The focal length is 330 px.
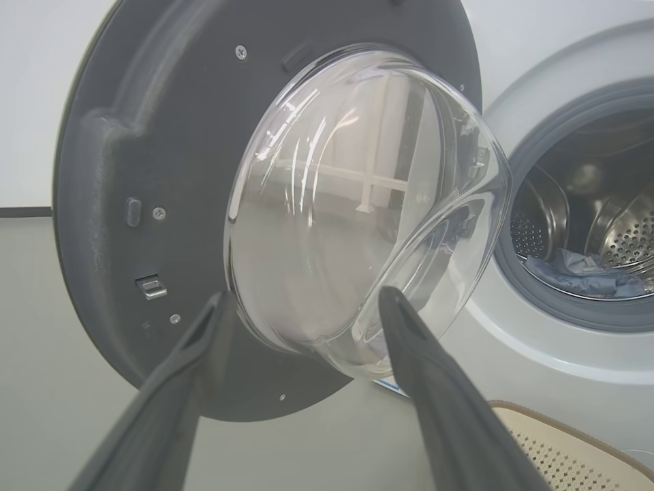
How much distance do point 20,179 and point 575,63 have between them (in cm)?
174.8

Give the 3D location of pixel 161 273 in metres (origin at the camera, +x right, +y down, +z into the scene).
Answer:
(-0.101, 0.018, 0.198)

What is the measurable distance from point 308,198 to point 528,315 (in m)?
0.466

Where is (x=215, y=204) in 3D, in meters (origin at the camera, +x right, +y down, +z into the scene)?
(-0.070, -0.025, 0.210)

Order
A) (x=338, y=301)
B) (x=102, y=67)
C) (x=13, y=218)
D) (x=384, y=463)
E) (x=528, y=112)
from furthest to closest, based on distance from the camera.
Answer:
(x=13, y=218), (x=384, y=463), (x=528, y=112), (x=338, y=301), (x=102, y=67)

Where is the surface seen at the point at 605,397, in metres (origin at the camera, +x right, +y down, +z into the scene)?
(0.429, 0.233, 0.489)

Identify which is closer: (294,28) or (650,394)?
(294,28)

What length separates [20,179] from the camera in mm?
1261

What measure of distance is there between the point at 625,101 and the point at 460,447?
522mm

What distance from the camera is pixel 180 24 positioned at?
170 millimetres

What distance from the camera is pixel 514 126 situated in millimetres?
459

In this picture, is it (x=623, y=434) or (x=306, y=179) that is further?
(x=623, y=434)

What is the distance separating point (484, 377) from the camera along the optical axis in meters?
0.574

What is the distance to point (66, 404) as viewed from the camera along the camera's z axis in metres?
0.595

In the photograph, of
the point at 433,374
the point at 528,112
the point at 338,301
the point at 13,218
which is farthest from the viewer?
the point at 13,218

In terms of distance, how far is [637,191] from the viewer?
0.678m

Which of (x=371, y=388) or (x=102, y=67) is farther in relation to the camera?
(x=371, y=388)

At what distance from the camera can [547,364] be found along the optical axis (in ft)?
1.697

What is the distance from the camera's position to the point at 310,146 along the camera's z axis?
0.748 ft

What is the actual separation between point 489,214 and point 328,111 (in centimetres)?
20.4

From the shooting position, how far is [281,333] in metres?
0.270

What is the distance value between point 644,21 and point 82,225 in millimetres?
565

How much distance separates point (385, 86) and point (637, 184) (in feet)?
2.406
